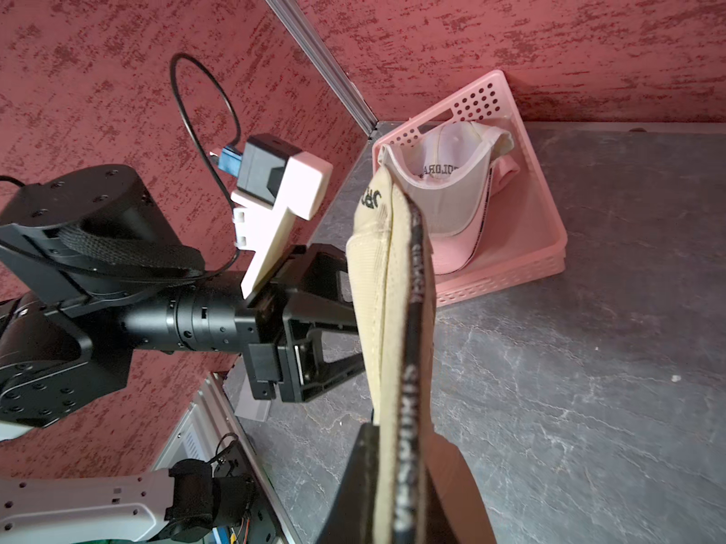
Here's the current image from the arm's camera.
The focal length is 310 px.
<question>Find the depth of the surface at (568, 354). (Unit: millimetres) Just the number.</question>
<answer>345</answer>
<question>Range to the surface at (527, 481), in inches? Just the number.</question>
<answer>12.8</answer>
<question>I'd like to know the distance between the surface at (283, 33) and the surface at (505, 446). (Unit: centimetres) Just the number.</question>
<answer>79.9</answer>
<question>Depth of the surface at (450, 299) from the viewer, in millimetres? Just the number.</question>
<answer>436</answer>
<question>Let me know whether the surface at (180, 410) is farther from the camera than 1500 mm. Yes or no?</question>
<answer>No</answer>
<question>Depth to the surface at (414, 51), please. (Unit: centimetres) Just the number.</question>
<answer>55.1</answer>
